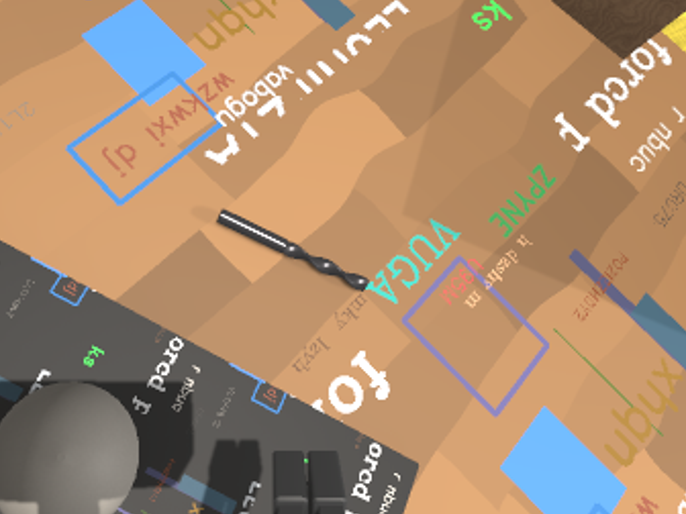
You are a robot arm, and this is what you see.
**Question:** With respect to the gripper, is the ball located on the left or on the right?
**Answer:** The ball is positioned to the gripper's left.

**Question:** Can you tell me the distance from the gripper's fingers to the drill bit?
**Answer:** The drill bit is located 124 mm from the end effector's fingertips.

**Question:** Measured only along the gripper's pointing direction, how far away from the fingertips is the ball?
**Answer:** Along where the gripper points, the separation between its tips and the ball is 25 mm.

